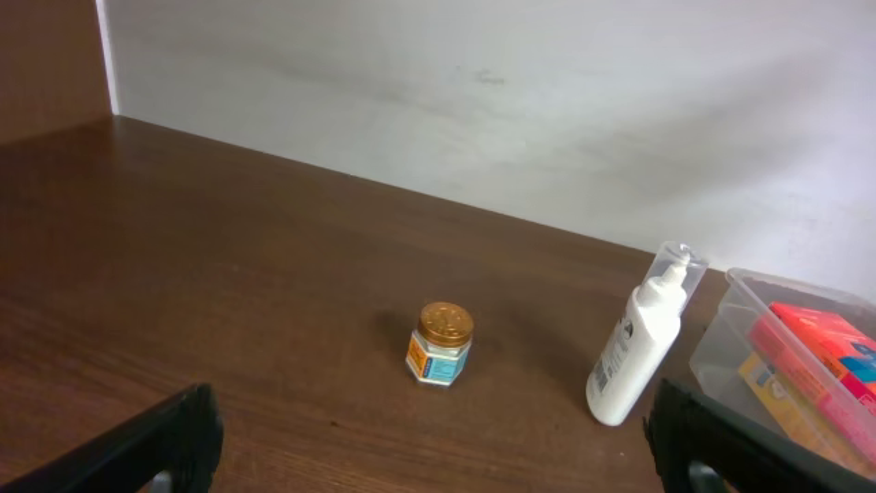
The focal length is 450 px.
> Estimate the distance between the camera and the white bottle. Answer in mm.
281 mm.
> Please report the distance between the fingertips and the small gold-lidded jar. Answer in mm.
210 mm.
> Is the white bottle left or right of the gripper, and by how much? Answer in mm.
131 mm to the right.
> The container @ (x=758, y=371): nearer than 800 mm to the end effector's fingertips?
Yes.
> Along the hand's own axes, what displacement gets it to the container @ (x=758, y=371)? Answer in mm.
239 mm to the right, 156 mm down and 185 mm forward.
